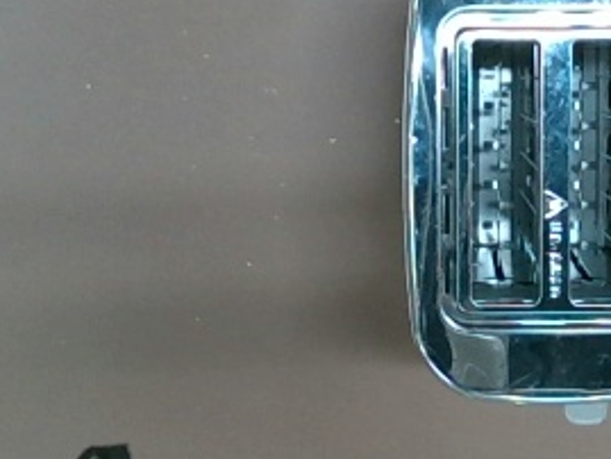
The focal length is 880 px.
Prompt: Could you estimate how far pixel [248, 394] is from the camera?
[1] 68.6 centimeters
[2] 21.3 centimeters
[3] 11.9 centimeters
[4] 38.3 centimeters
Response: [1] 68.6 centimeters

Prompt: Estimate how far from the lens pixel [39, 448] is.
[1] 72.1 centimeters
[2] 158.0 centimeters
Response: [1] 72.1 centimeters

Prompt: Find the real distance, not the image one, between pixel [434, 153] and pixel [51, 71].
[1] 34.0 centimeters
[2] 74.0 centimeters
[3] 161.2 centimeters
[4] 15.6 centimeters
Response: [1] 34.0 centimeters

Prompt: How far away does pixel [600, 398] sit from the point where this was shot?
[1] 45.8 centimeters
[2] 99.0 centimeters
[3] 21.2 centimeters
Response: [1] 45.8 centimeters

